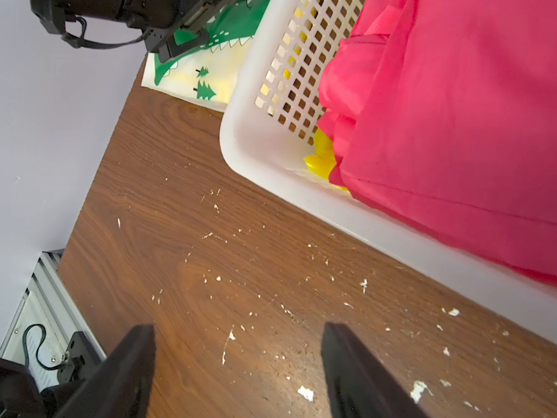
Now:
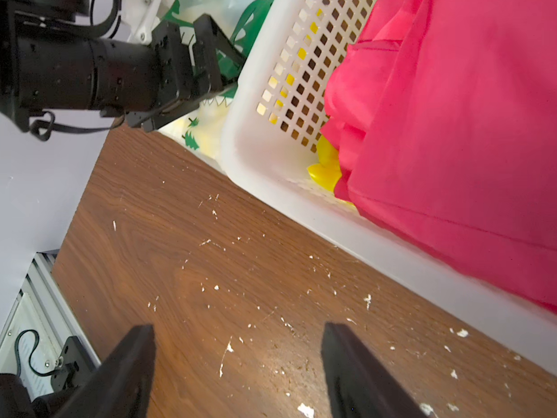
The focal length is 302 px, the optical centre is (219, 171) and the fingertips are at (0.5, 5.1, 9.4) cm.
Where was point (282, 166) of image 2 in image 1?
[280, 156]
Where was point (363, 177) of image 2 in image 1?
[354, 160]
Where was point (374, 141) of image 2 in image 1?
[364, 127]
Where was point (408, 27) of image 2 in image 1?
[396, 21]
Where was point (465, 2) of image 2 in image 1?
out of view
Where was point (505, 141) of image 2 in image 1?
[484, 123]
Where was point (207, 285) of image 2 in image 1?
[209, 276]
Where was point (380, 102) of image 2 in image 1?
[370, 92]
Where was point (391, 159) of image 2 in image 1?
[380, 144]
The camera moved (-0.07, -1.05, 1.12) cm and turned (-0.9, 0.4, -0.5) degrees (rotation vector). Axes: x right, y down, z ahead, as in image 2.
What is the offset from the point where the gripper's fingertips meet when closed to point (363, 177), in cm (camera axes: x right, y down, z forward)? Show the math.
Match in image 1: (354, 160)
Lens distortion: small, but non-square pixels can throw off triangulation
Depth ≈ 16.5 cm
Right of the camera = (x − centre x) × depth ÷ focal length = (363 − 219) × 16.5 ÷ 302 = 7.9 cm
Down from the camera = (y − centre y) × depth ÷ focal length = (177 − 171) × 16.5 ÷ 302 = 0.3 cm
From the fingertips = (right, down, depth) − fingertips = (7.9, 0.3, 16.5) − (0.5, 5.1, 9.4) = (7.4, -4.8, 7.1) cm
If I closed now, would that point be between the fingertips? no
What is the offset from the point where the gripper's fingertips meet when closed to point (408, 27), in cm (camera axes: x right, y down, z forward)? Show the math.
Match in image 1: (396, 21)
Lens distortion: small
Corrected for the turn = (396, 21) rotated by (0.9, -0.4, 0.5) degrees = (396, 17)
Shift in x = 396 − 408 = -12 px
Pixels from centre = 396 − 219 = 177 px
Depth = (focal length × move right − pixels from centre × move ahead) ÷ shift = (302 × (-0.07) − 177 × 1.12) ÷ (-12) = (-21.14 − 198.24) ÷ (-12) = -219.38 ÷ (-12) = 18.3 cm
Right of the camera ≈ 11.5 cm
Down from the camera ≈ -8.1 cm
From the fingertips = (right, down, depth) − fingertips = (11.5, -8.1, 18.3) − (0.5, 5.1, 9.4) = (11.0, -13.2, 8.9) cm
If I closed now, would that point be between the fingertips? no
